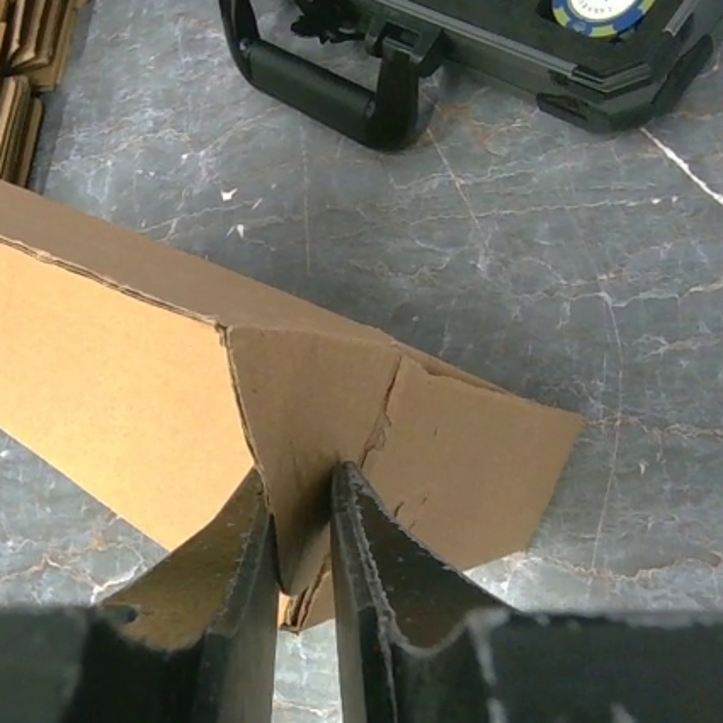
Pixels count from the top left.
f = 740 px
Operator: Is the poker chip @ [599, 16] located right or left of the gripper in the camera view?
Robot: Right
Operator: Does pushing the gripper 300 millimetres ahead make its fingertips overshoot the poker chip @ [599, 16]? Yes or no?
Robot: Yes
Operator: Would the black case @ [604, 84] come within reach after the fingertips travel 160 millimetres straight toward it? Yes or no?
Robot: No
